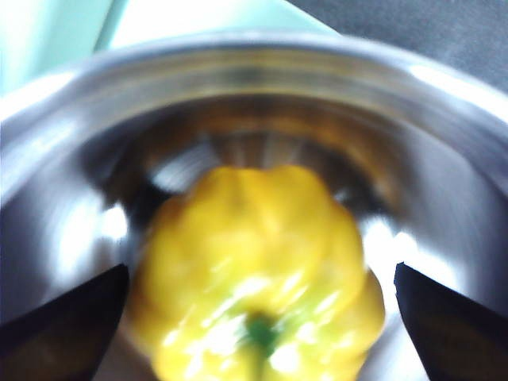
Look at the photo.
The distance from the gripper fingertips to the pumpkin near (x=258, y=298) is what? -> 29 millimetres.
